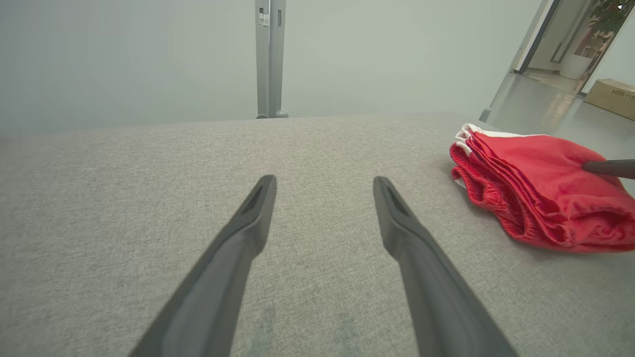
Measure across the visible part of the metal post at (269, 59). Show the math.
True span ≈ 7.0 cm
Edge pixels: (256, 59), (282, 59)
Span in pixels = 282 - 256 = 26 px
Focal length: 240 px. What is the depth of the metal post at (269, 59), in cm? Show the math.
Distance from the camera = focal length · true span / span in pixels = 240 · 7.0 / 26 = 64.6 cm
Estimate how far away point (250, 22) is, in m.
0.564
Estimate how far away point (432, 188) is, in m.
0.274
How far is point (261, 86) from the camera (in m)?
0.664
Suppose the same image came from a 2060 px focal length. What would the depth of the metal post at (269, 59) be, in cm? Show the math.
Distance from the camera = focal length · true span / span in pixels = 2060 · 7.0 / 26 = 554.6 cm
